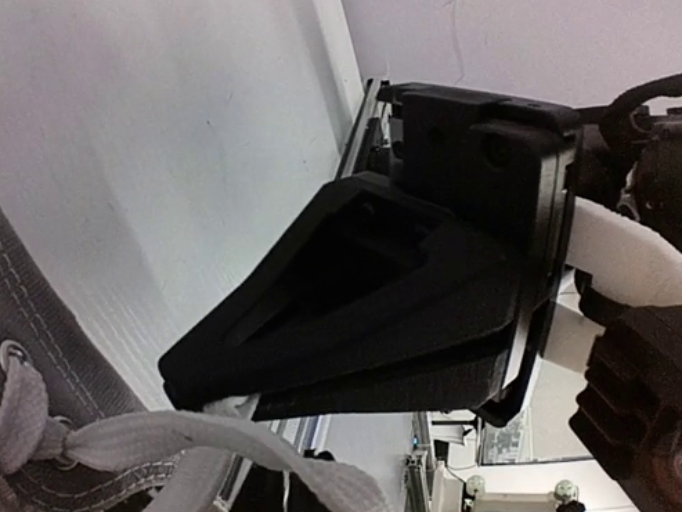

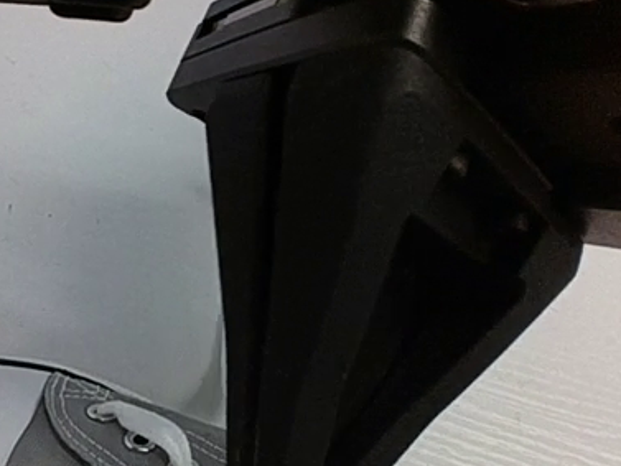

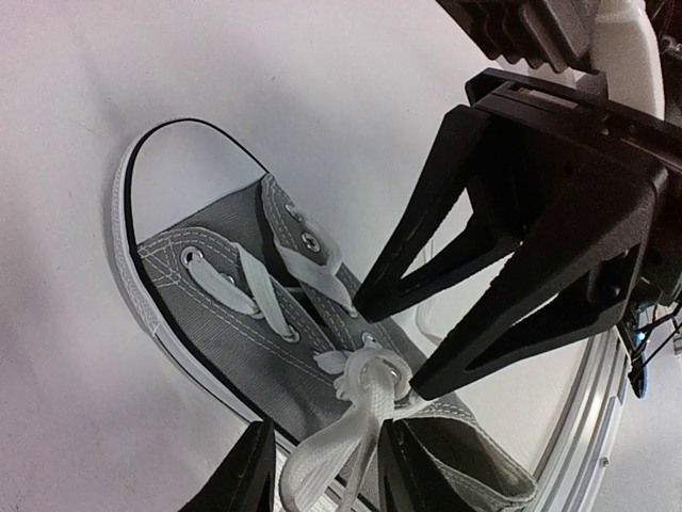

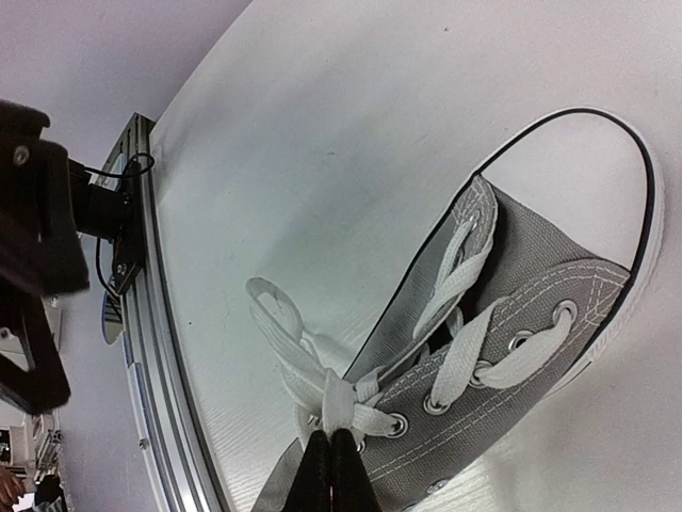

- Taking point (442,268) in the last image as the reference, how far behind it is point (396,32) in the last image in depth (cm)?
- Approximately 10.3 cm
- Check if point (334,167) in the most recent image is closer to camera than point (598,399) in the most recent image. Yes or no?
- No
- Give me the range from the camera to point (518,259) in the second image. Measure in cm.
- Approximately 9.4 cm
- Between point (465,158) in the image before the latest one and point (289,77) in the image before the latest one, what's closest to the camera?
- Point (465,158) in the image before the latest one
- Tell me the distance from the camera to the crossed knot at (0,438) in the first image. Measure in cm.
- Approximately 5.6 cm
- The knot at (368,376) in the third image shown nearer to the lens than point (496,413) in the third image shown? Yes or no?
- Yes
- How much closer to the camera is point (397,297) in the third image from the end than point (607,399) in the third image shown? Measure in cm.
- 18.7 cm
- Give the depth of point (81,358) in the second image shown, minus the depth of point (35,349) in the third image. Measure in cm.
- 9.3 cm
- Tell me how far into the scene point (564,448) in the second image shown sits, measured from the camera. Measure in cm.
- Approximately 21.5 cm
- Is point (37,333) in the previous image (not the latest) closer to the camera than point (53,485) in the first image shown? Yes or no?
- No
